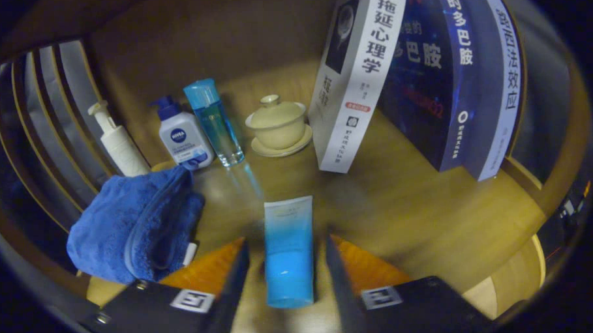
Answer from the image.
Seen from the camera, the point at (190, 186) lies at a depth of 0.218 metres.
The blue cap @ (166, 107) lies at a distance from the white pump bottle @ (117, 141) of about 0.097 metres.
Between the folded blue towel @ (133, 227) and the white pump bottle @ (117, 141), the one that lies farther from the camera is the white pump bottle.
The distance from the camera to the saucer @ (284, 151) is 0.270 metres.
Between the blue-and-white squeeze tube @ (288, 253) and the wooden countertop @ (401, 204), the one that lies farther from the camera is the wooden countertop.
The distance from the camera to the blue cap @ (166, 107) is 0.239 metres.
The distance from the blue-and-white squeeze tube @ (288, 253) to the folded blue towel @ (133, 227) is 0.133 metres.
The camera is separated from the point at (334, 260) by 0.123 metres.
